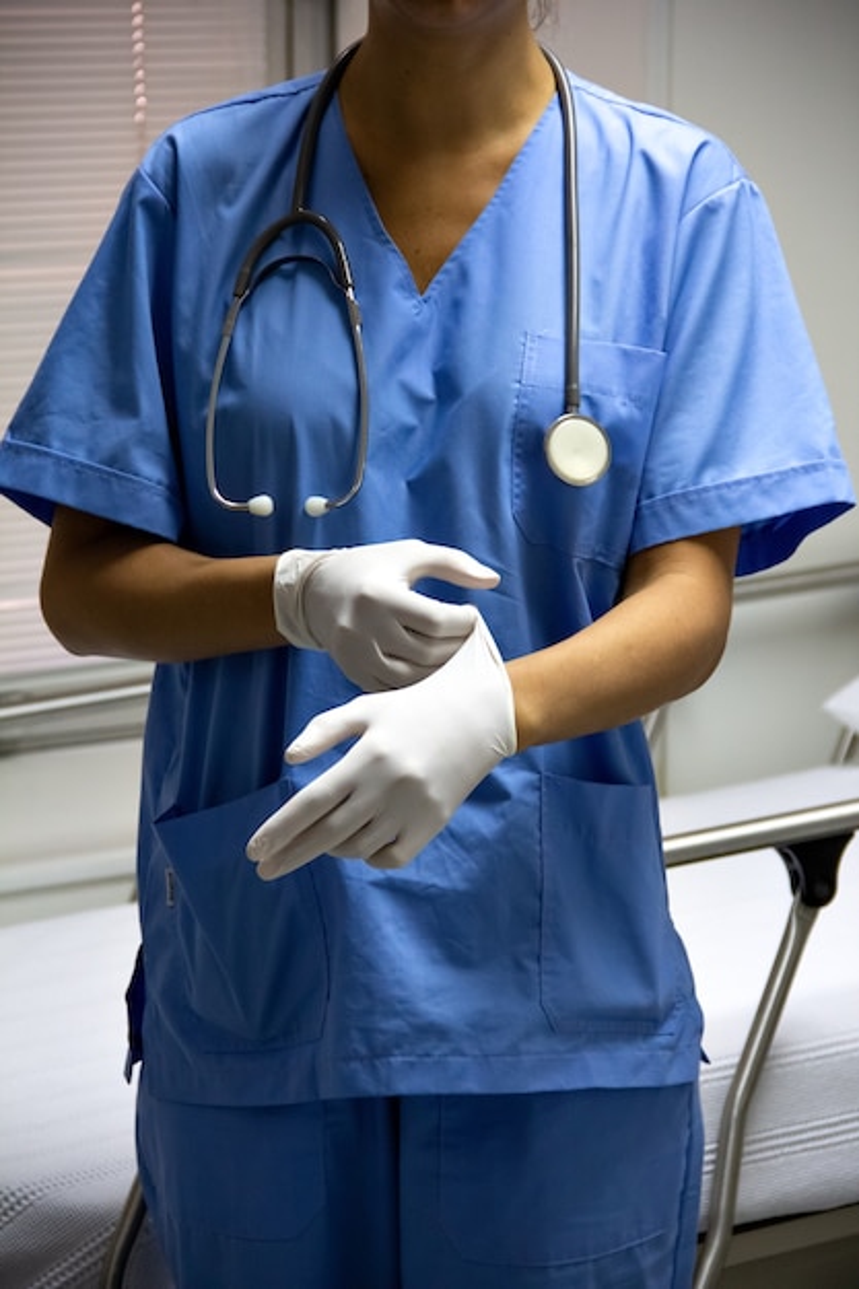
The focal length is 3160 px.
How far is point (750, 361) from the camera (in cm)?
210.0
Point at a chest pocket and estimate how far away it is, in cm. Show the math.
Pixel: (619, 419)
Edges: (571, 554), (596, 342)
Size in pixels = √((596 − 571)² + (554 − 342)²) = 213 px
Real size ≈ 14.0 cm
Depth = focal length × real size ÷ size in pixels = 3160 × 14.0 ÷ 213 = 207.7 cm
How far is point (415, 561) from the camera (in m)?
1.934
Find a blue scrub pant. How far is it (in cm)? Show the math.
Pixel: (427, 1193)
Edges: (147, 1193), (699, 1189)
Size in pixels = √((699 − 147)² + (1193 − 1189)²) = 552 px
Real size ≈ 36.2 cm
Depth = focal length × real size ÷ size in pixels = 3160 × 36.2 ÷ 552 = 207.2 cm
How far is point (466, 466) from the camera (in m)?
2.055
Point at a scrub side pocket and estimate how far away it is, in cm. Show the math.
Pixel: (242, 931)
Edges: (209, 810), (275, 1044)
Size in pixels = √((275 − 209)² + (1044 − 810)²) = 243 px
Real size ≈ 16.2 cm
Depth = focal length × real size ÷ size in pixels = 3160 × 16.2 ÷ 243 = 210.7 cm
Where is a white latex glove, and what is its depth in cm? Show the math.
Pixel: (394, 767)
Edges: (260, 876), (505, 676)
Size in pixels = √((505 − 260)² + (876 − 676)²) = 316 px
Real size ≈ 18.7 cm
Depth = focal length × real size ÷ size in pixels = 3160 × 18.7 ÷ 316 = 187.0 cm
